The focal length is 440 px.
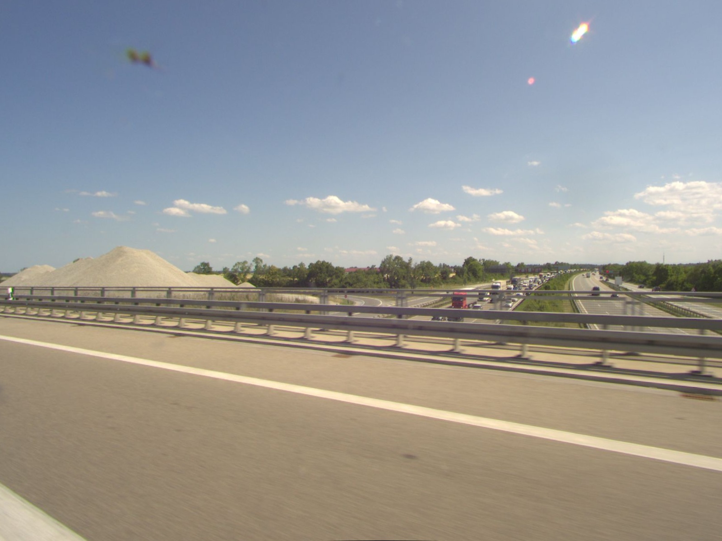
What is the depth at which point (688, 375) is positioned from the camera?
6.46 metres

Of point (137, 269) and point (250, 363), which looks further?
point (137, 269)

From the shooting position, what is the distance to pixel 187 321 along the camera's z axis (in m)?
15.1

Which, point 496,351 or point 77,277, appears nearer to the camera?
point 496,351

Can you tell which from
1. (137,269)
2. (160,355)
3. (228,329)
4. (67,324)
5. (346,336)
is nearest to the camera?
(160,355)

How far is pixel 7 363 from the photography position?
8.46 metres

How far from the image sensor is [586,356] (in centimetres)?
786

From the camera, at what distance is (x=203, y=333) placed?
1248 centimetres

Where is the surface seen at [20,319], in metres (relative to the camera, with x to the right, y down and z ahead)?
(-13.37, 1.89, 18.00)

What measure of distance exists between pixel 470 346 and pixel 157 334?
8.99 m

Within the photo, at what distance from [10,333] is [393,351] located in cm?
1169

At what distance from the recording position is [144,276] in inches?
3050

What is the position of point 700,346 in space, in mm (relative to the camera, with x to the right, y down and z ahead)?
(4950, 1067, 6222)

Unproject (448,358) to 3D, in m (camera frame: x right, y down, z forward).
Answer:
(1.65, 1.58, 8.19)

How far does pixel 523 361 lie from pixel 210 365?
564 centimetres

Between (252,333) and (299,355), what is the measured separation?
3.32 meters

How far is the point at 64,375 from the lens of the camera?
7381 millimetres

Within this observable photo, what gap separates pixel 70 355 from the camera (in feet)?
31.1

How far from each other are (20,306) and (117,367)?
728 inches

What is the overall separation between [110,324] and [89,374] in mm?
8613

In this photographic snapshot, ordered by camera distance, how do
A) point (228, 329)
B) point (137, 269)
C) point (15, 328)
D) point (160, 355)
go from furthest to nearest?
1. point (137, 269)
2. point (15, 328)
3. point (228, 329)
4. point (160, 355)

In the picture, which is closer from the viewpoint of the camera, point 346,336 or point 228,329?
point 346,336

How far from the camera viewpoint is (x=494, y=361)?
786 centimetres
